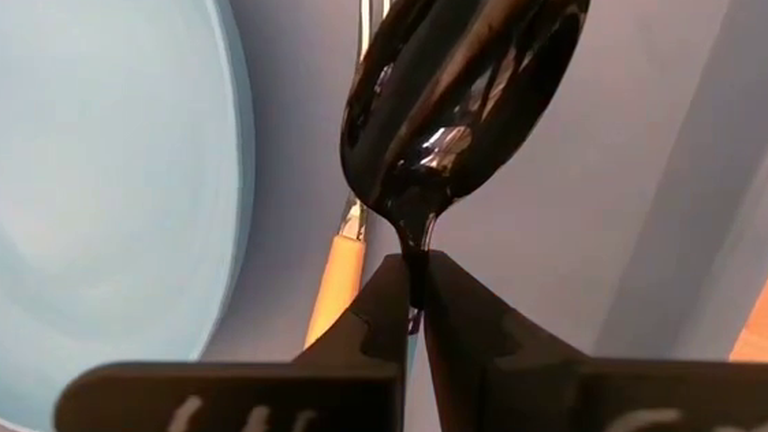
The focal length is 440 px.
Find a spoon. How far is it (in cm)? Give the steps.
Position in the image: (458, 77)
Opposite edges: (363, 59), (518, 148)
Apparent size = sqrt((518 - 363)^2 + (148 - 59)^2) = 179 px
Physical size ≈ 3.9 cm
Distance from the camera = focal length * physical size / apparent size = 440 * 3.9 / 179 = 9.6 cm
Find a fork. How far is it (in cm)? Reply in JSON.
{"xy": [342, 274], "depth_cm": 14.6}
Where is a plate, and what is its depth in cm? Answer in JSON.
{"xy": [90, 119], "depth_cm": 18.2}
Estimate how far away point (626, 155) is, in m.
0.118
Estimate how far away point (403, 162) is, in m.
0.094
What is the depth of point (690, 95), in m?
0.111
